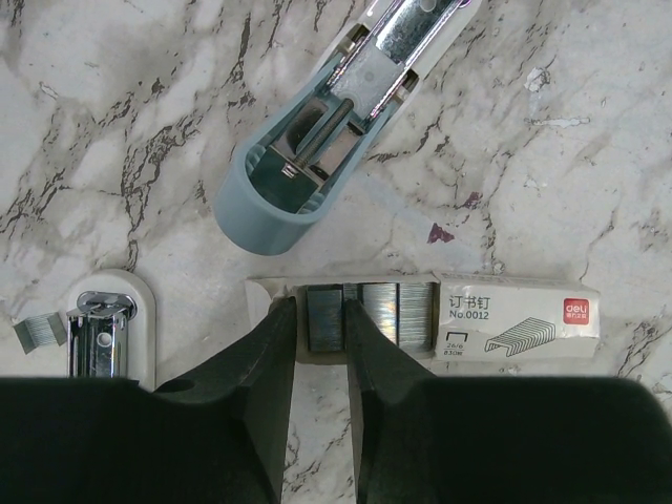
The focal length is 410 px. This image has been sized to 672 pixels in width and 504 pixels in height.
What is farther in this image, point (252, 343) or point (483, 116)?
point (483, 116)

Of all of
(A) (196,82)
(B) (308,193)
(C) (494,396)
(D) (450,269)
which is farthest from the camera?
(D) (450,269)

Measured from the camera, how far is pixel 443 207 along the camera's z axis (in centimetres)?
14.8

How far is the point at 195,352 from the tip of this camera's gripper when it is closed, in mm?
51

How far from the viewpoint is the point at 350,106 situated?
0.385 feet

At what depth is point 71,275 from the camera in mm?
146

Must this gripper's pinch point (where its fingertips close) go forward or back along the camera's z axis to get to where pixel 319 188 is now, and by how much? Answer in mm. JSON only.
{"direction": "back", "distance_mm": 49}

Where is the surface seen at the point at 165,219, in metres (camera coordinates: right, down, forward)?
(-0.061, -0.013, 0.143)

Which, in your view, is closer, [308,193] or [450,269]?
[308,193]

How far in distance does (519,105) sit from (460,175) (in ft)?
0.102

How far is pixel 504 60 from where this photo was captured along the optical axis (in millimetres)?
138

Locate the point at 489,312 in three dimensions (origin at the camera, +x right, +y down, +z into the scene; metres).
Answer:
(0.050, 0.019, 0.138)

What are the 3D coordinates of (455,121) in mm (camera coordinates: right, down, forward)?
(40, -47, 142)

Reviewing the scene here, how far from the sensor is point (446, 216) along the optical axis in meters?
0.149

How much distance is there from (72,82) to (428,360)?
0.157 m

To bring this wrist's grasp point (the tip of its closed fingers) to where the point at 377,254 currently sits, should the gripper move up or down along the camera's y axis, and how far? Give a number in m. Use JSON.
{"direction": "up", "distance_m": 0.020}

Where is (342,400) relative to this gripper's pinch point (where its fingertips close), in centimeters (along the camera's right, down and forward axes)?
(0.8, 3.8, 1.4)

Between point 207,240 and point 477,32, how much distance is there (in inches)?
4.57

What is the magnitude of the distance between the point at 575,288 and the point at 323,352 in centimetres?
9.1

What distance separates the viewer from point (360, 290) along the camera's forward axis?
0.480 feet

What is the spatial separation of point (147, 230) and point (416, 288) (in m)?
0.097

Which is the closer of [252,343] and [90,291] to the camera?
[252,343]

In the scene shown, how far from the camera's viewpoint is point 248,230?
3.30 inches

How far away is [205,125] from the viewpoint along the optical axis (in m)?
0.137

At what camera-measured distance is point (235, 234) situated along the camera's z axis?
0.282ft

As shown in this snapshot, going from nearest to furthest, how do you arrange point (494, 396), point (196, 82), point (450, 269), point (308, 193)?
point (494, 396)
point (308, 193)
point (196, 82)
point (450, 269)

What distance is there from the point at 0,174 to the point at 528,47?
0.183 meters
